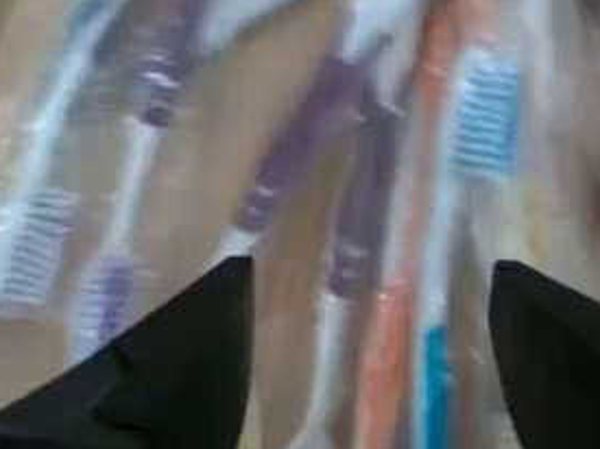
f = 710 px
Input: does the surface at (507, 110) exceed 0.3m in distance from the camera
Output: No.
